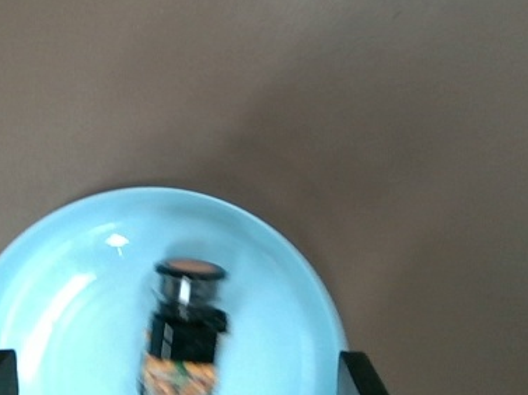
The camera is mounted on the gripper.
> How far does the hand have to reach forward to get level with the light blue plate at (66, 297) (centimeters)?
about 10.0 centimetres
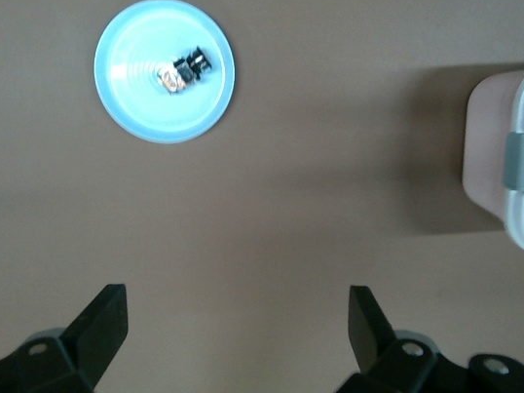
> How far does the hand have to reach forward to get level with the light blue plate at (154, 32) (centimeters)?
about 35.4 centimetres
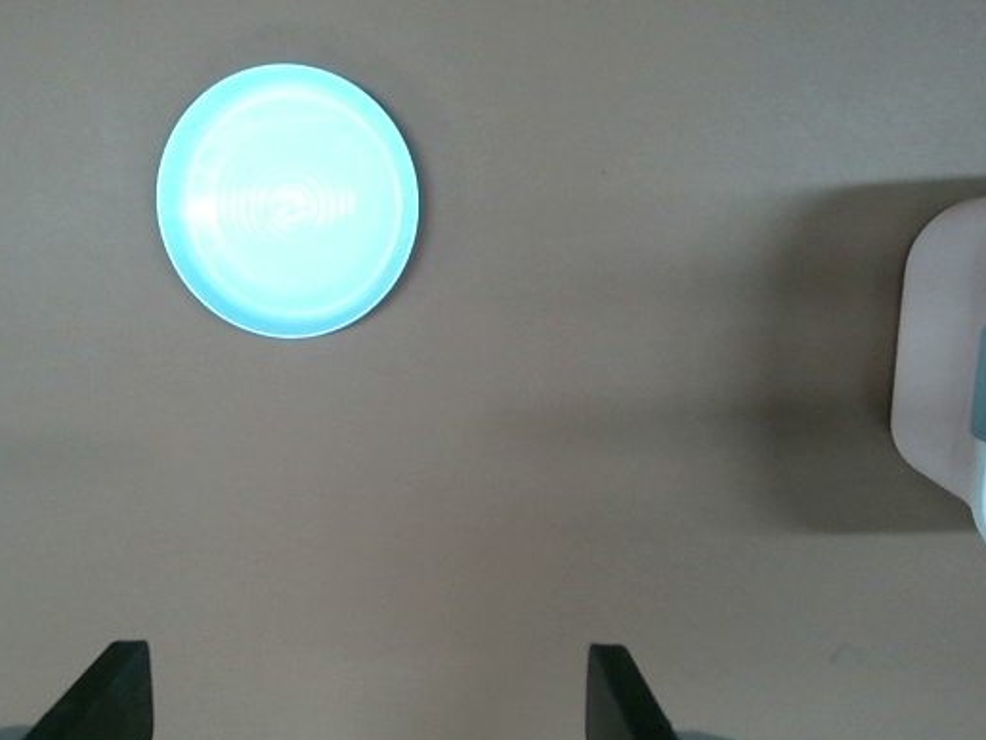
> How far does the hand have to reach forward to get level with the light blue plate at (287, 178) (centimeters)?
about 37.5 centimetres
